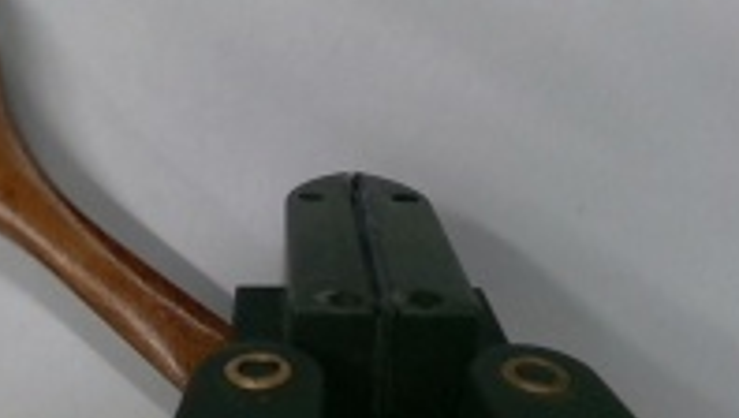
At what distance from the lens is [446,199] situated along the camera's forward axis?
0.377ft

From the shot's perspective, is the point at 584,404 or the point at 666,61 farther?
the point at 666,61

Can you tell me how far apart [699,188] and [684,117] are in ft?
0.034

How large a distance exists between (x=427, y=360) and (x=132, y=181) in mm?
57

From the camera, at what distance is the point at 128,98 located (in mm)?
117

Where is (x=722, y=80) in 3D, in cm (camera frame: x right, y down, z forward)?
(5.0, -1.9, 12.2)

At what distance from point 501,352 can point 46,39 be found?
84 millimetres

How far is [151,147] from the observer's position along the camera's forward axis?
11.5cm

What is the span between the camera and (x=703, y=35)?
0.124 meters

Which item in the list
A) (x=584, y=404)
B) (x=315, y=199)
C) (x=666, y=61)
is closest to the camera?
(x=584, y=404)

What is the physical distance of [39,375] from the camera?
0.347ft

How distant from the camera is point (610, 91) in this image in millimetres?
120

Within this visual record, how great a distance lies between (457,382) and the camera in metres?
0.076

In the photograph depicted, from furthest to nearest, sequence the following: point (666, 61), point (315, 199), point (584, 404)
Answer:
point (666, 61) → point (315, 199) → point (584, 404)

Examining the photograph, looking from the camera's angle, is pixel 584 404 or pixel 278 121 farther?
pixel 278 121

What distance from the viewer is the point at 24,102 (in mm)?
116

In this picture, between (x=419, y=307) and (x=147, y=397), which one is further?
(x=147, y=397)

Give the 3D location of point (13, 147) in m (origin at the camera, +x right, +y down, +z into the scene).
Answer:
(-0.043, -0.007, 0.093)

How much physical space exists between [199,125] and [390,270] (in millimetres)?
48

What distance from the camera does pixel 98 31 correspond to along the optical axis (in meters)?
0.119

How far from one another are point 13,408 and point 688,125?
0.332ft

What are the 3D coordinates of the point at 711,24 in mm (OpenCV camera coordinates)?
(49, -27, 124)

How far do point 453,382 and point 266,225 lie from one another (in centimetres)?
4.4
